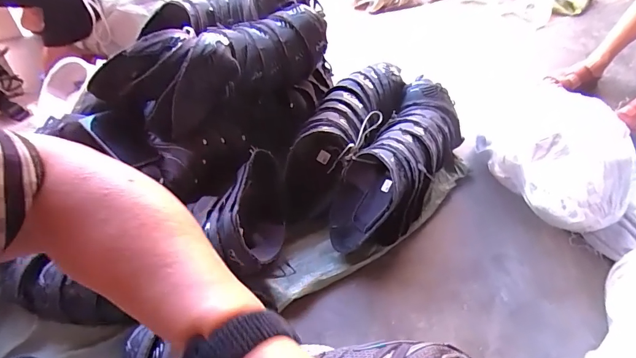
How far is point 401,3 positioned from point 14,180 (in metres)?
1.892

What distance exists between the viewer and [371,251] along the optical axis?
888mm

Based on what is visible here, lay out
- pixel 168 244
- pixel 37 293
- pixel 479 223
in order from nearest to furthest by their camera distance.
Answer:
pixel 168 244 < pixel 37 293 < pixel 479 223

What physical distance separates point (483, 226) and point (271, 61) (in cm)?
63.5

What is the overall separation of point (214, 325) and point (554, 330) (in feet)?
2.639

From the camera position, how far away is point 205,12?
3.117ft

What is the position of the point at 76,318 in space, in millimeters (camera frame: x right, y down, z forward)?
(-430, 250, 745)

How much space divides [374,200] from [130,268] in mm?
701

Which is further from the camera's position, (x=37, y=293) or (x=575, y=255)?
(x=575, y=255)

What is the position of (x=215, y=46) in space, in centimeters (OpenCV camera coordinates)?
(-20.5, -26.7, 82.5)

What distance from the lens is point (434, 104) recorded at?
992 millimetres

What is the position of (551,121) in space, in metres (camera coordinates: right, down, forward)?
(0.603, -0.149, 0.981)

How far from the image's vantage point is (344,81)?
1.032 meters

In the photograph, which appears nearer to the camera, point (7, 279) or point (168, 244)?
point (168, 244)

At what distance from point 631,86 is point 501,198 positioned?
0.932 metres

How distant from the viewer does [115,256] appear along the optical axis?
0.237m

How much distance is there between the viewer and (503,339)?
757 mm

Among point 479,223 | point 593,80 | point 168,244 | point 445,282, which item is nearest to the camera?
point 168,244

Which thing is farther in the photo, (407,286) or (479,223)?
(479,223)

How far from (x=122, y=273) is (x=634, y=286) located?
0.923 meters

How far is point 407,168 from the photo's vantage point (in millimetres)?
840

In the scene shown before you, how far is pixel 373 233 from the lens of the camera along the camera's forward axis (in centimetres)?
85.9

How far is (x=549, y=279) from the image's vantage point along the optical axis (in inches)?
33.33
